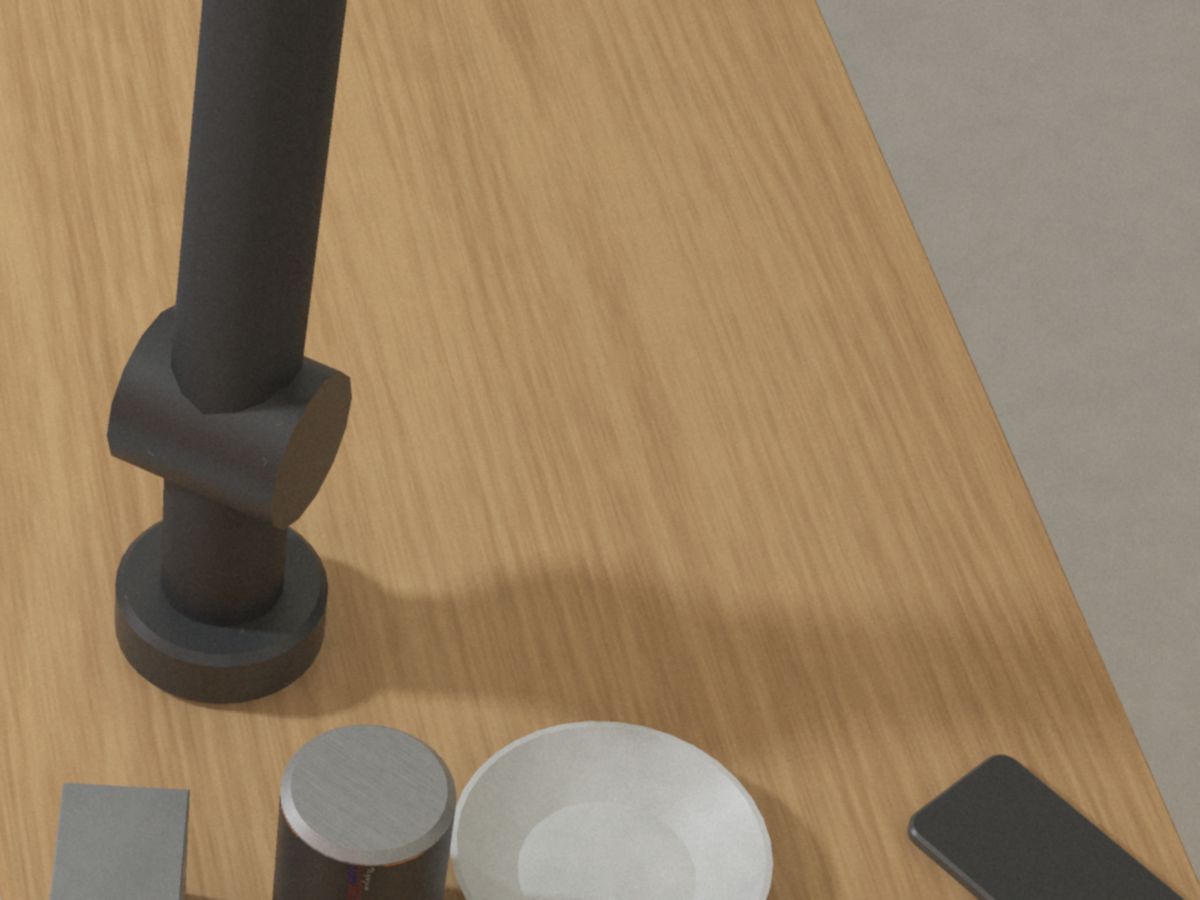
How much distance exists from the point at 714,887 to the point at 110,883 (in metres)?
0.282

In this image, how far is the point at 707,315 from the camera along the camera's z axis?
5.925ft

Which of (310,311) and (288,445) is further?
(310,311)

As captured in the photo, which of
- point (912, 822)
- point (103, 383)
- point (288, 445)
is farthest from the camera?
point (103, 383)

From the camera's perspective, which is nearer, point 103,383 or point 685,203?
point 103,383

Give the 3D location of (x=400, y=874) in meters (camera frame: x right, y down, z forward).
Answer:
(-0.083, 0.176, 1.415)

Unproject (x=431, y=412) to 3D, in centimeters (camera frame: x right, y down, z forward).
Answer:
(-8.6, -1.9, 173.4)

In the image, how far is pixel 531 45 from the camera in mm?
1942

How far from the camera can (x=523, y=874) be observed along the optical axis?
1.536 m

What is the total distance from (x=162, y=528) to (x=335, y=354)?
0.734ft

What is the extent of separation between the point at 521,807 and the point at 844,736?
6.56 inches

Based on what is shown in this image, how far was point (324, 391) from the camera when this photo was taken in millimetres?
1490

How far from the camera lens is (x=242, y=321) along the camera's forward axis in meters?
1.441

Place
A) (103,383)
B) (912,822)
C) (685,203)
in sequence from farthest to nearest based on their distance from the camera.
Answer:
(685,203) > (103,383) > (912,822)

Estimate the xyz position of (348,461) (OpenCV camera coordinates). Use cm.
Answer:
(-12.6, 0.6, 170.4)

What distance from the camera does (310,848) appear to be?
1.409m

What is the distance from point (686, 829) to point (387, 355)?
33.3 centimetres

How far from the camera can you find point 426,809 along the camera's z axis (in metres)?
1.422

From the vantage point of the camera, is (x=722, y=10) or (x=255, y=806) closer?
(x=255, y=806)

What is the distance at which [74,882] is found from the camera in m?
1.418

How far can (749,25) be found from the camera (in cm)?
197.7

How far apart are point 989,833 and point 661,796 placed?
0.503 feet

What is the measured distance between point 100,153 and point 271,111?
490 millimetres
